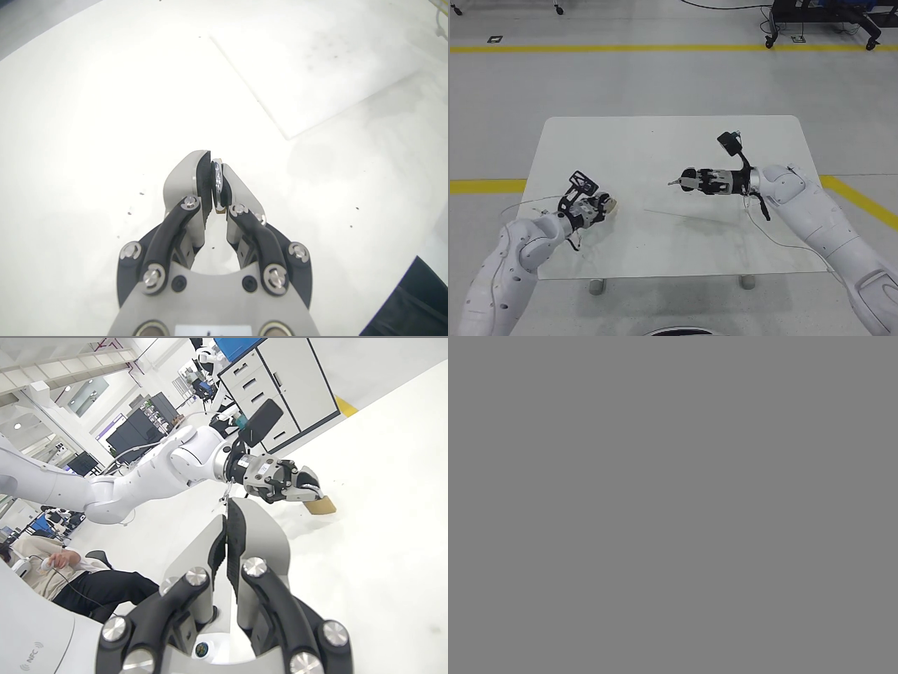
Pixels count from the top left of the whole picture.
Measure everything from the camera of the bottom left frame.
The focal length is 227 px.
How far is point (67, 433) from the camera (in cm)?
458.5
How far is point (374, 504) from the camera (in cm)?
34.5
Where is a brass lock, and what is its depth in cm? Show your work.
Pixel: (322, 506)
Endpoints: (308, 510), (332, 503)
Apparent size = sqrt((332 - 308)**2 + (510 - 503)**2) = 25 px
Real size ~ 4.2 cm
Depth = focal length * real size / apparent size = 227 * 4.2 / 25 = 38.1 cm
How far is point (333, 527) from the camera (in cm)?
36.7
